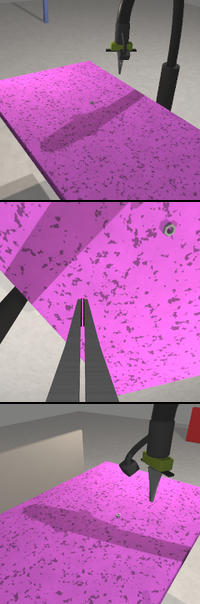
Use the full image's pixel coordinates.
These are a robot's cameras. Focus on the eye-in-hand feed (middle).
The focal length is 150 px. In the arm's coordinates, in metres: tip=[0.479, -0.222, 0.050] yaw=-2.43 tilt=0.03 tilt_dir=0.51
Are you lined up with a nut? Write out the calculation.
Nut: pixel (171, 231)
Going straight down, the gripper lands at: (84, 259)
Gap right in the picture: about 0.112 m
Gap up in the picture: about 0.039 m
Picture right, in the arm's axes = (cos(yaw), sin(yaw)) = (cos(-2.43), sin(-2.43)) = (-0.757, -0.653)
Picture up, in the arm's axes = (-sin(yaw), cos(yaw)) = (0.653, -0.757)
Move = gap right * picture right + gap up * picture up = 0.112 * (-0.757, -0.653) + 0.039 * (0.653, -0.757) = (-0.059, -0.103) m
New position = tip + move = (0.479, -0.222) + (-0.059, -0.103) = (0.420, -0.325) m
Distance to move = sqrt((-0.059)^2 + (-0.103)^2) = 0.119 m
Lined up (within 0.02 m)? 0.119 >= 0.02, so no
